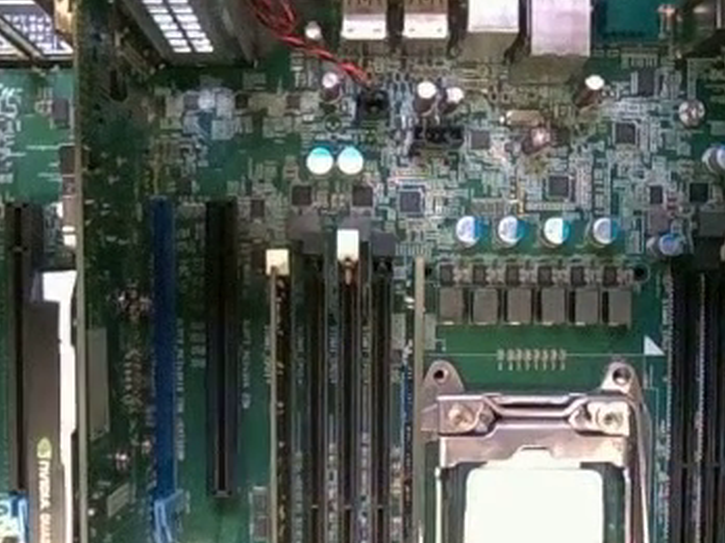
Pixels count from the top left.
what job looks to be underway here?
Probably inspecting or servicing the inside of a computer, though no action is actually visible.

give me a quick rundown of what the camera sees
It's a close view of a green computer circuit board with long black slots, one blue slot and small round capacitors. A metal frame around a pale square plate sits at the bottom right, and metal port housings line the top. On the left there's a card with NVIDIA lettering, and a red and black wire runs in at the top.

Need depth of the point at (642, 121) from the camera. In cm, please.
26.3

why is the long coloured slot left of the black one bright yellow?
It isn't yellow, that slot is blue.

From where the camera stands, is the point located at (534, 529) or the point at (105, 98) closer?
point at (105, 98)

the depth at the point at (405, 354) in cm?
25.5

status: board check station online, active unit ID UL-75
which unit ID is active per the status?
The active unit ID is UL-75.

